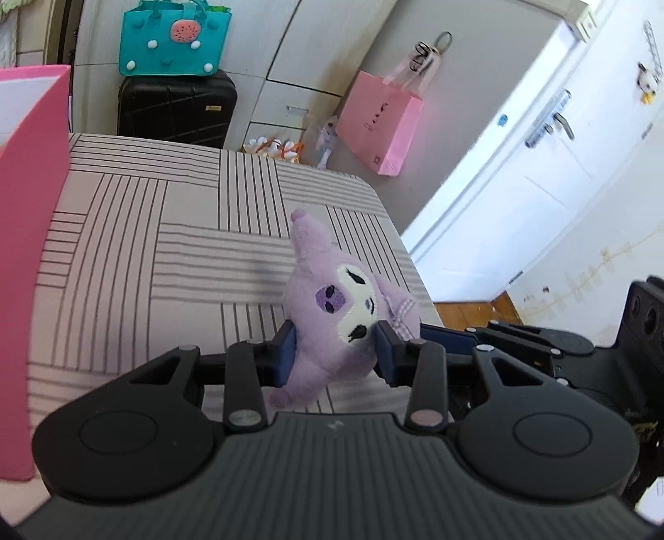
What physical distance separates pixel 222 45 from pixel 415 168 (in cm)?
65.4

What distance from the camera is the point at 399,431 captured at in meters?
0.05

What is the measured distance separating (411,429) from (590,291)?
1620mm

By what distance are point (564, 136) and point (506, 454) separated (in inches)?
40.98

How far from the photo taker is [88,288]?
170mm

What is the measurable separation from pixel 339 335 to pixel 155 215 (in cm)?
19.7

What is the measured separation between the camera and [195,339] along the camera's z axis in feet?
0.63

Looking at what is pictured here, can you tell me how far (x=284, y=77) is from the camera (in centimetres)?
98.8

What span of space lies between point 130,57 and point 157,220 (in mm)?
684

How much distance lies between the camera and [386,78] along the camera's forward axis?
86.9 cm

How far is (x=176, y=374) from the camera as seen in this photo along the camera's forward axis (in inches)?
2.98

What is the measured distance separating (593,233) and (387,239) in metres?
1.39

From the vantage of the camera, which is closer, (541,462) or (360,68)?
(541,462)

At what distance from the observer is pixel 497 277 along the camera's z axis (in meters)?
1.37

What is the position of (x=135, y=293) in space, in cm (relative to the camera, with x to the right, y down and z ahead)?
(-14.3, 2.6, 18.9)

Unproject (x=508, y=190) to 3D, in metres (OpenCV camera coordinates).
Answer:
(0.554, -0.210, 0.857)

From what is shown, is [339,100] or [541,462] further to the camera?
[339,100]

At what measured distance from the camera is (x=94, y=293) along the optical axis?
0.17m

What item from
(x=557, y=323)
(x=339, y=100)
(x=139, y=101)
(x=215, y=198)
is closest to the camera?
(x=215, y=198)

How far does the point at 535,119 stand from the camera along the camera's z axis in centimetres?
64.1

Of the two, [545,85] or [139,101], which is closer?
[545,85]

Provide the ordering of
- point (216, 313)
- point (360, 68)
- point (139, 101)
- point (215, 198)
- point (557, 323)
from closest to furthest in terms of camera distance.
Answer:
point (216, 313)
point (215, 198)
point (139, 101)
point (360, 68)
point (557, 323)

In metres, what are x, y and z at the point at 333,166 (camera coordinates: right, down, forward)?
(-0.002, -0.357, 1.197)
